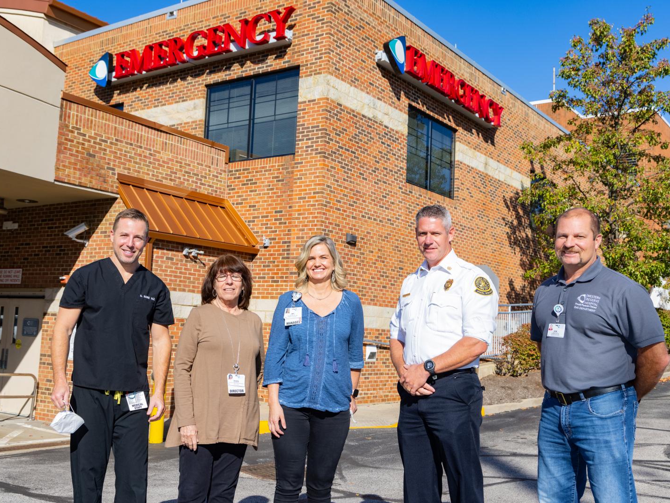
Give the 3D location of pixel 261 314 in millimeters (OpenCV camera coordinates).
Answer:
(-1524, 1305, 13307)

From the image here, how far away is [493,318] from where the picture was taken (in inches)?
164

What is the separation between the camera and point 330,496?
4.28 metres

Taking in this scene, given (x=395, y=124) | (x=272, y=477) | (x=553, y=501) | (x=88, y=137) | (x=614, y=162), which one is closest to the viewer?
(x=553, y=501)

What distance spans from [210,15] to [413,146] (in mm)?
5609

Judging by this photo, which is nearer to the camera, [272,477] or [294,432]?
[294,432]

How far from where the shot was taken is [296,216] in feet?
42.7

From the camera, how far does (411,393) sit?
4.11 metres

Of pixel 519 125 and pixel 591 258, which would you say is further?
pixel 519 125

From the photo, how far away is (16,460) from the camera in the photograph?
26.9 feet

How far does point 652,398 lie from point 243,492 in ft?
36.7

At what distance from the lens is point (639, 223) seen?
675 inches

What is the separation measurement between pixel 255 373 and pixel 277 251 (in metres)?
8.59

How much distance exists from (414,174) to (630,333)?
12224mm

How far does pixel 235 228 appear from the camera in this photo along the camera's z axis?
1345 centimetres

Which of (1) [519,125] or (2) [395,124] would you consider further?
(1) [519,125]

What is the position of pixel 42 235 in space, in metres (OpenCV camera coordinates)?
(-5.78, -0.32, 12.69)

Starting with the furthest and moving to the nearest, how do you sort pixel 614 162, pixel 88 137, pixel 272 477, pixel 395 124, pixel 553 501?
pixel 614 162, pixel 395 124, pixel 88 137, pixel 272 477, pixel 553 501

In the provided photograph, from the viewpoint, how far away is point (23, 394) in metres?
12.3

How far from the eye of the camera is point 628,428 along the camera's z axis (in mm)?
3612

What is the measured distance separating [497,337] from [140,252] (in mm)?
13943

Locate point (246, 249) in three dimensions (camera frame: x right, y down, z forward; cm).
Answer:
(-182, -4, 1316)

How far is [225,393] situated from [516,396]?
11639 millimetres
